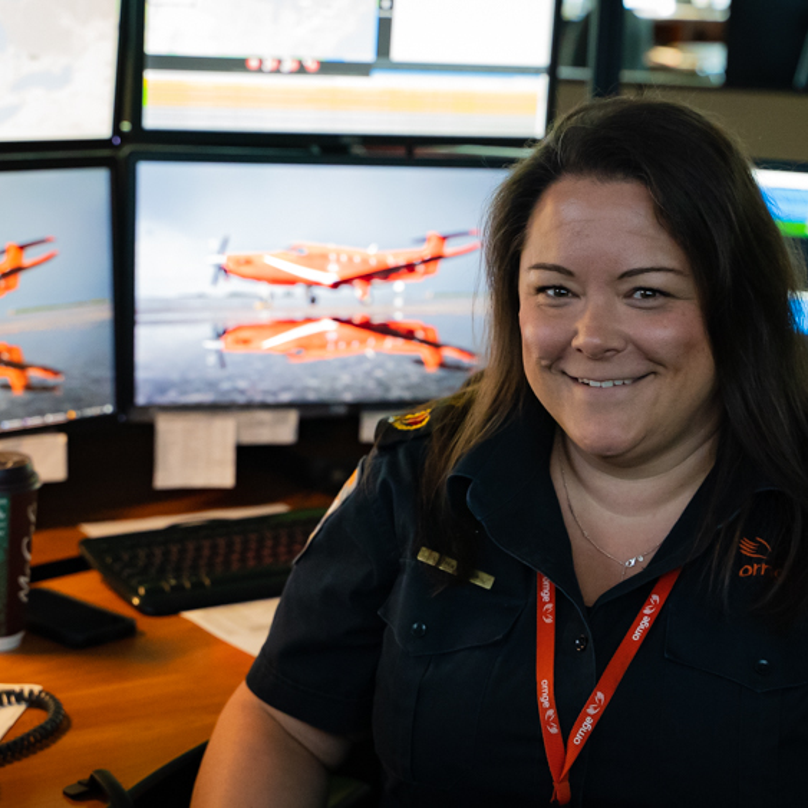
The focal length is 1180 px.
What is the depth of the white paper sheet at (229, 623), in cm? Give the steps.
Endpoints: (180, 614), (278, 600)
Actual span ≈ 10.9 cm
Span in the image = sqrt((278 - 180)^2 + (614 - 600)^2) = 99 px
Distance from the camera = focal length * actual span / span in the image = 1180 * 10.9 / 99 = 129.9 cm
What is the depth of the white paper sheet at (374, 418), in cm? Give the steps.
Endpoints: (360, 411), (407, 411)
Actual span ≈ 6.9 cm
Span in the image = 407 - 360 = 47 px
Distance from the camera = focal length * actual span / span in the image = 1180 * 6.9 / 47 = 173.2 cm
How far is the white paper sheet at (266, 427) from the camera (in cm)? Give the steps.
Endpoints: (236, 426), (298, 426)
Actual span ≈ 8.9 cm
Span in the image = 298 - 236 = 62 px
Distance from the camera = focal length * actual span / span in the image = 1180 * 8.9 / 62 = 169.4 cm
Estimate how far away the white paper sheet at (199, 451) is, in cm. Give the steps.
Endpoints: (153, 451), (236, 451)
Actual span ≈ 11.5 cm
Span in the image = 236 - 153 = 83 px
Distance from the camera = focal length * actual span / span in the image = 1180 * 11.5 / 83 = 163.5 cm
